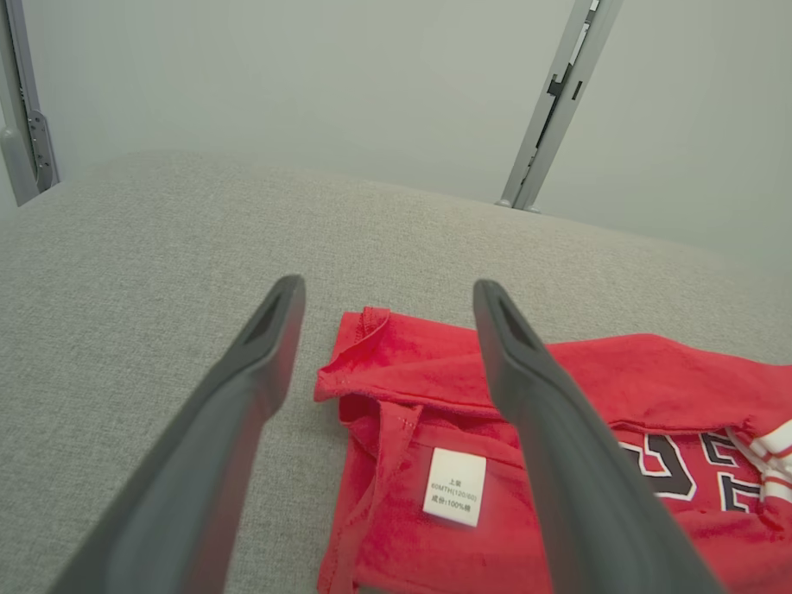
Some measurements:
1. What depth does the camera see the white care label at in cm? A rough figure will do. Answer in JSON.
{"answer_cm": 20}
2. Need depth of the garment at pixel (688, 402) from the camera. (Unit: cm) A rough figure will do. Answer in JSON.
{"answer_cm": 26}
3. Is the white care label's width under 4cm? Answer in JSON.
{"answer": true}
